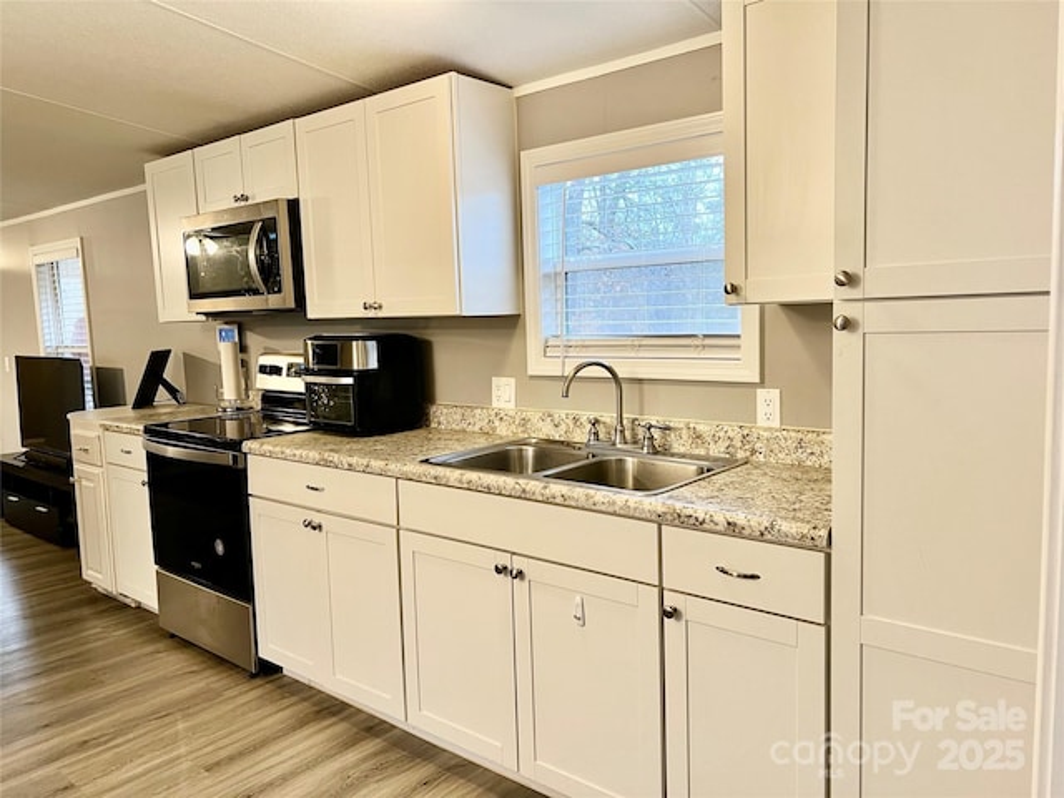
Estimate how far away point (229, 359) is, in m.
3.809
